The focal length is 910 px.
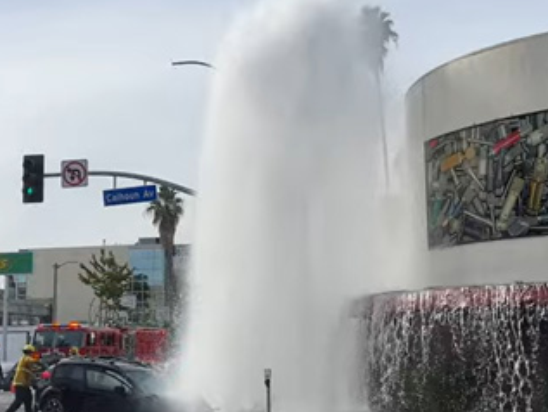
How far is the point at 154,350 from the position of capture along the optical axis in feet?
127

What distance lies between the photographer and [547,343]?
17634 millimetres

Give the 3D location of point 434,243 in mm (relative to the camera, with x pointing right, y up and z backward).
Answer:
(3707, -859, -20854)

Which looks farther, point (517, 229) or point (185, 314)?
point (185, 314)

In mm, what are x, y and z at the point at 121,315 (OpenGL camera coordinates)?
(-10984, -8013, -68220)

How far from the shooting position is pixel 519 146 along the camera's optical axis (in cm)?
1869

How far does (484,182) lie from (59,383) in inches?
403

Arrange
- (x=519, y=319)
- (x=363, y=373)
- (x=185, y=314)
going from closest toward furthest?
1. (x=519, y=319)
2. (x=363, y=373)
3. (x=185, y=314)

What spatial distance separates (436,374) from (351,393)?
405 centimetres

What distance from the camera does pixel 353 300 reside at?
21.6m

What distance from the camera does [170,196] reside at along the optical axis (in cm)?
5773

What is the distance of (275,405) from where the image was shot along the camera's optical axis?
71.6ft

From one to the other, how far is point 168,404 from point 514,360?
24.3 feet

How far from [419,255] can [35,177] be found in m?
9.88

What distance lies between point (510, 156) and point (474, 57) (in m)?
2.49

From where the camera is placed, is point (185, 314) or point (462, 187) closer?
point (462, 187)

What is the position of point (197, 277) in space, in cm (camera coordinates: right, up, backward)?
(-194, -186, -2398)

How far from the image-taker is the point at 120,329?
3811 cm

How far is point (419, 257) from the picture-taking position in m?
21.7

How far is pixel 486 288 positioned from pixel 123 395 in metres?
7.95

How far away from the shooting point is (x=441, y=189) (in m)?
20.5

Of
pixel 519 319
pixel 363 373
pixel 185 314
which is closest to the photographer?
pixel 519 319
